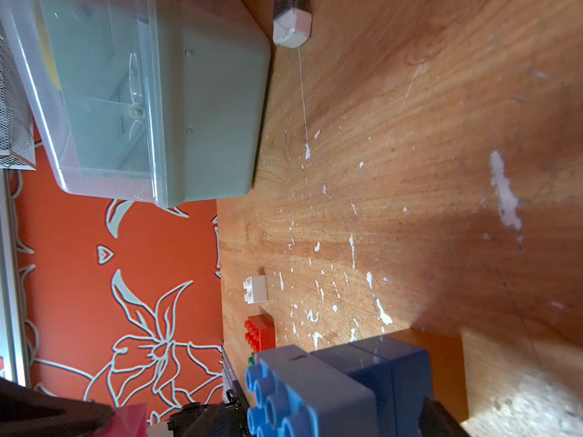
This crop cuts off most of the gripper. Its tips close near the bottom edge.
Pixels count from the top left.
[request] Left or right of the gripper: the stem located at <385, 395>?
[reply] right
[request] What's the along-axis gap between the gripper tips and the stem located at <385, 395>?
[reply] approx. 1.0 cm
